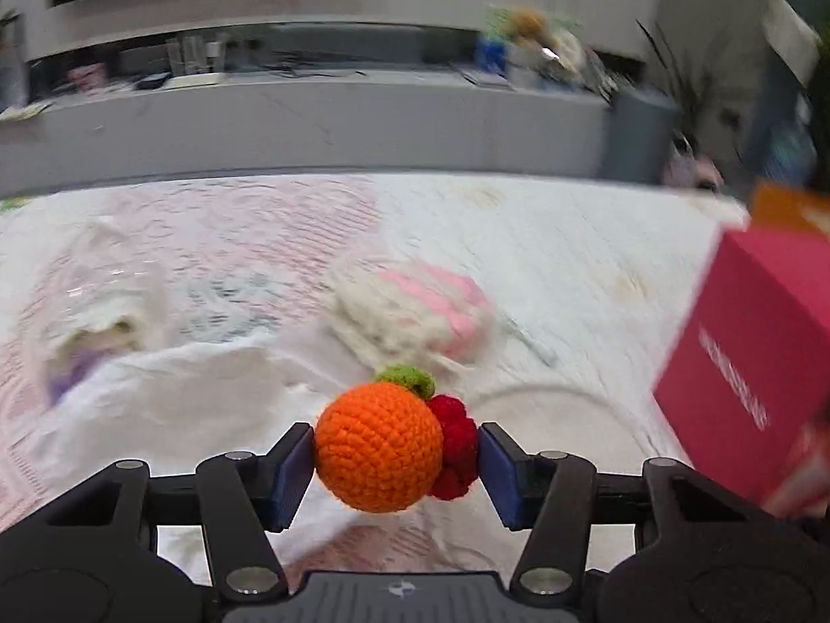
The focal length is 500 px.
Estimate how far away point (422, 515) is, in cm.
20.9
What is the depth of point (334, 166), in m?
1.620
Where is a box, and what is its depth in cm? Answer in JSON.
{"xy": [796, 368], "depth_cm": 16.6}
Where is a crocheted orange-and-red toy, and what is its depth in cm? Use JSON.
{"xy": [390, 443], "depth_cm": 12.4}
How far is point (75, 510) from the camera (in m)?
0.073
